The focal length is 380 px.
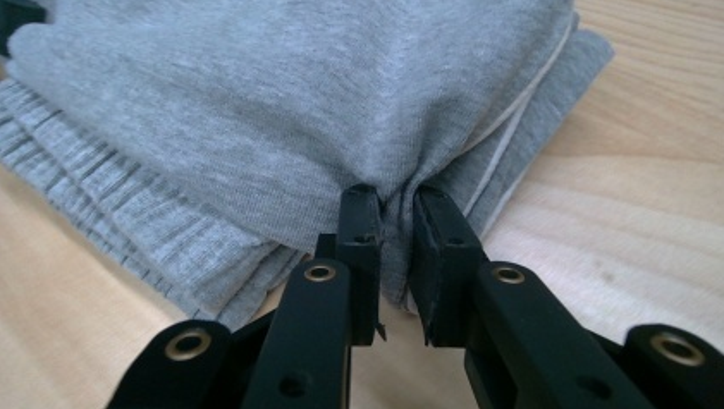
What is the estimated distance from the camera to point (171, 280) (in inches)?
3.81

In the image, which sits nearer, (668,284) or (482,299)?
(482,299)

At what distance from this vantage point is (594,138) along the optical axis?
5.12 inches

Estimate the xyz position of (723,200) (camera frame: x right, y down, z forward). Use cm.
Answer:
(11.2, -0.1, 11.5)

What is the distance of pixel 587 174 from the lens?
0.124 meters

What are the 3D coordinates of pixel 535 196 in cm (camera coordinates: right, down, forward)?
(5.8, -0.3, 12.4)

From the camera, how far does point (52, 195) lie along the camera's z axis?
115 millimetres

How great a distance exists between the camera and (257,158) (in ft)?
0.318

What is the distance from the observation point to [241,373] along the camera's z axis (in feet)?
0.200

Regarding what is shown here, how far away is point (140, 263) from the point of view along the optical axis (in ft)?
0.364

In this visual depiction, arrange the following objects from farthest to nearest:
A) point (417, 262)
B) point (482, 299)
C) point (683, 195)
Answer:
point (683, 195), point (417, 262), point (482, 299)

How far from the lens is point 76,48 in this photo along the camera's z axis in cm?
11.6

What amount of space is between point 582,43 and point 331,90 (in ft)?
0.231

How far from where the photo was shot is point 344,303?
0.206ft

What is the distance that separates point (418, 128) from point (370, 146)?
1.3 cm

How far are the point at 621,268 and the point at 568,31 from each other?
0.229 feet

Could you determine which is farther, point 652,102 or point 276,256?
point 652,102

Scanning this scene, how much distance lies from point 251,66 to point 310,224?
0.146 feet

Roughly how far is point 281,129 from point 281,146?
0.039 ft

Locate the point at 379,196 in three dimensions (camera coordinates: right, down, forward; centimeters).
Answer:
(0.4, -0.2, 9.5)

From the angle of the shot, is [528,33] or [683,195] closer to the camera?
[528,33]

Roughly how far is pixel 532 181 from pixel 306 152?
0.078 m

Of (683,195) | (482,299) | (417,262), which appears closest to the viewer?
(482,299)
